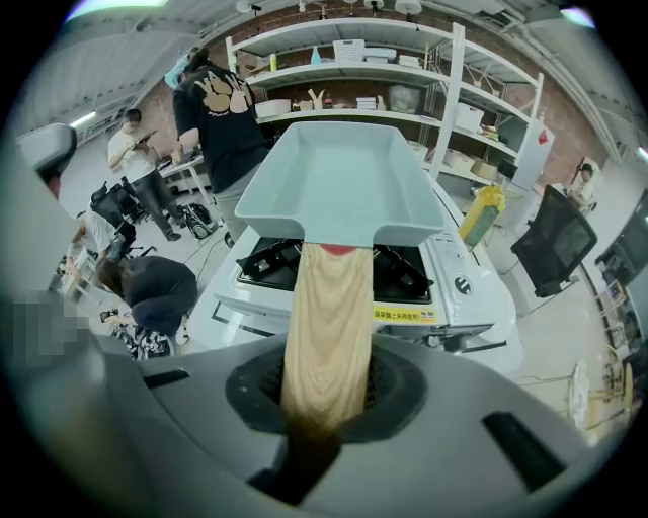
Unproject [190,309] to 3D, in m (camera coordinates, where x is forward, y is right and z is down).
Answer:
(1.030, -1.197, 0.470)

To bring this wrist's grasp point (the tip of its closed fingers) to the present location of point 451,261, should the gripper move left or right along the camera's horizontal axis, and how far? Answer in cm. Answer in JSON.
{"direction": "right", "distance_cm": 16.5}

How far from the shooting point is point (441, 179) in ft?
5.55

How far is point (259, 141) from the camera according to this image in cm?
60.1

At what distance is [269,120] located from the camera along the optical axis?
3.871 ft

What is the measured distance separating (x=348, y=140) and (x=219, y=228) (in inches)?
81.75

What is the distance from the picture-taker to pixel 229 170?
565mm

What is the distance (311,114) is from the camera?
1.13 metres

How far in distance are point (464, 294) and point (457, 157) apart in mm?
1788

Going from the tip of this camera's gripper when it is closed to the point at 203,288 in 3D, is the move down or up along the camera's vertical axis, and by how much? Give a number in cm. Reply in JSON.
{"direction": "down", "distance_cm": 26.0}

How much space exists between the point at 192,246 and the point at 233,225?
143.7 cm

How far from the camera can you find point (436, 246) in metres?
0.18

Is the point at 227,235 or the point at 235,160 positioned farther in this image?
the point at 227,235

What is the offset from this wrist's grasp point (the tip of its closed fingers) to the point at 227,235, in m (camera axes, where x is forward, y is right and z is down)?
(1.321, -1.048, -0.264)

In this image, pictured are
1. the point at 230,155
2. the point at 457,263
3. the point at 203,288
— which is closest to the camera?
the point at 457,263

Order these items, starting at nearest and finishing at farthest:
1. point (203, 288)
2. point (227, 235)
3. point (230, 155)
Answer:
point (230, 155), point (203, 288), point (227, 235)

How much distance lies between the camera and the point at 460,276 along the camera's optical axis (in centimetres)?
15.2

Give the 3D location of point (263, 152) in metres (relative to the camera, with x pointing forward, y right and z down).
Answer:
(0.651, -0.323, -0.519)

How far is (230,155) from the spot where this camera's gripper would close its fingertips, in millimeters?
774

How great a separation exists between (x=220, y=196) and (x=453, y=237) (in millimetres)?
863

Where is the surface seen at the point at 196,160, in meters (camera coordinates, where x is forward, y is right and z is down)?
(1.705, -2.031, -1.474)

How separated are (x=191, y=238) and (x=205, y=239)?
0.29m

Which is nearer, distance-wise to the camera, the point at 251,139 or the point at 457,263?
the point at 457,263

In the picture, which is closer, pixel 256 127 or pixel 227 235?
pixel 256 127

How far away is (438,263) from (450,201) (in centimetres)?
41.7

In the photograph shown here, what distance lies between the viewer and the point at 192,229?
1445 mm

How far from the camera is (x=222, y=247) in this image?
1480 millimetres
